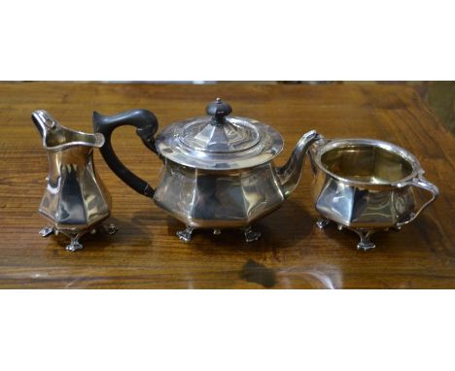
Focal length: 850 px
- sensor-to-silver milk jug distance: 93 cm
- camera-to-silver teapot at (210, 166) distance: 91 cm
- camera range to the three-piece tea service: 92 cm
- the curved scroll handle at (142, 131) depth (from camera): 95 cm
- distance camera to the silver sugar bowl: 93 cm
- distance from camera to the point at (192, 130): 96 cm
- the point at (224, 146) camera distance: 93 cm
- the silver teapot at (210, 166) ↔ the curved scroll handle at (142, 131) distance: 10 cm
